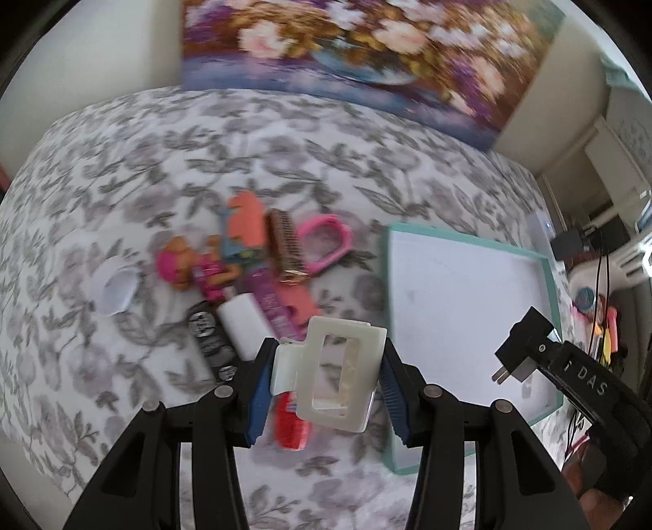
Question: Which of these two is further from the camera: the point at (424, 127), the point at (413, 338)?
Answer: point at (424, 127)

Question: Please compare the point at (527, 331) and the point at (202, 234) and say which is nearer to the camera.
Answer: point at (527, 331)

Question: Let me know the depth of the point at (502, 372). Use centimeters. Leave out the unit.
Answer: 14.9

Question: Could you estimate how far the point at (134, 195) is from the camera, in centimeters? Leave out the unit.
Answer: 22.4

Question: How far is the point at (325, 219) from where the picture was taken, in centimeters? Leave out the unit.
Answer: 24.2

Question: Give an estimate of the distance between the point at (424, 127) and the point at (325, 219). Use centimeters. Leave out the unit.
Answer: 29.6

